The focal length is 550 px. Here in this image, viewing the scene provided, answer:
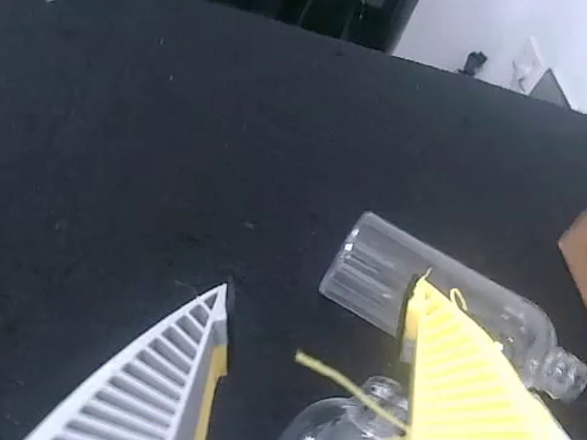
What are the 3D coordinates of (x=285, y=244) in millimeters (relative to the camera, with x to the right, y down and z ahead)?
(-4, 12, 276)

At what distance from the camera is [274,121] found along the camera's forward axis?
1.137ft

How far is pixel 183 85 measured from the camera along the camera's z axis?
347 millimetres

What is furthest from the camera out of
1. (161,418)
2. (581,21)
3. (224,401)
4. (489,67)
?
(489,67)

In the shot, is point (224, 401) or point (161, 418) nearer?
point (161, 418)

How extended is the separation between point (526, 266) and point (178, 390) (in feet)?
0.874

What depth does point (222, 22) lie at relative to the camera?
1.362 ft

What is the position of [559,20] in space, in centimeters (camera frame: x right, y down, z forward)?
(66.5, -50.0, 138.6)

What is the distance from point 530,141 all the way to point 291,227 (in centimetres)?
23.1

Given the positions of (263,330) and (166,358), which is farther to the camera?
(263,330)

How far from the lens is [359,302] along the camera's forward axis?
0.251m

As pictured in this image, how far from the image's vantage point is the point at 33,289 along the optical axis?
0.730 feet

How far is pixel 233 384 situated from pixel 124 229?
0.090m

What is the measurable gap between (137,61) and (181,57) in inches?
1.20

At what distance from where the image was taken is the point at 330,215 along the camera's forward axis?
30.0cm

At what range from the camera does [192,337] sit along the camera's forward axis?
0.111m

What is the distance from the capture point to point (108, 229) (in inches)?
9.96

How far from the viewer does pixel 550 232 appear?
1.128 feet

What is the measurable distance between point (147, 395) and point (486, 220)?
28.1 centimetres

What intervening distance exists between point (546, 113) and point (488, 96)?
0.053 meters

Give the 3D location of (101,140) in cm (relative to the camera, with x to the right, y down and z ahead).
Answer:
(-10.2, -4.2, 29.3)

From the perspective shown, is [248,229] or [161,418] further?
[248,229]

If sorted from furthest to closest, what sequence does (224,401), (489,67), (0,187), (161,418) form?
(489,67)
(0,187)
(224,401)
(161,418)
